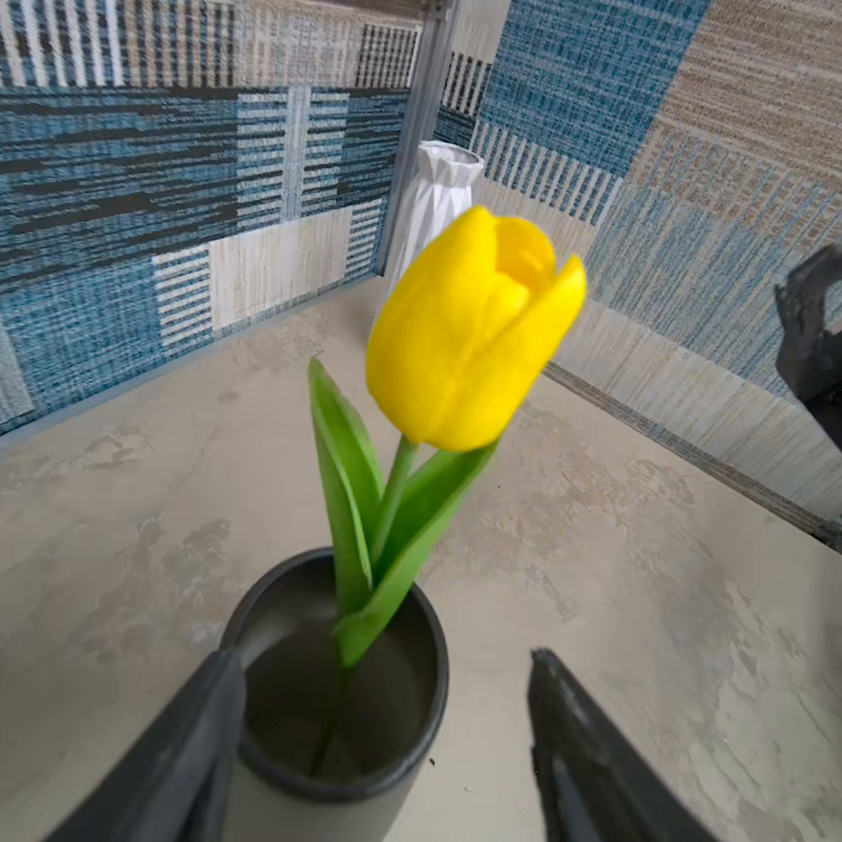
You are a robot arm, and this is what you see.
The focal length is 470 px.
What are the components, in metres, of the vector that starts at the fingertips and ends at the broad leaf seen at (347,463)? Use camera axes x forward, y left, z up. (0.041, 0.008, 0.036)
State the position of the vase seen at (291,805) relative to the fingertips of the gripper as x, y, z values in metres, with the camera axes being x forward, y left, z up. (0.028, 0.022, -0.046)
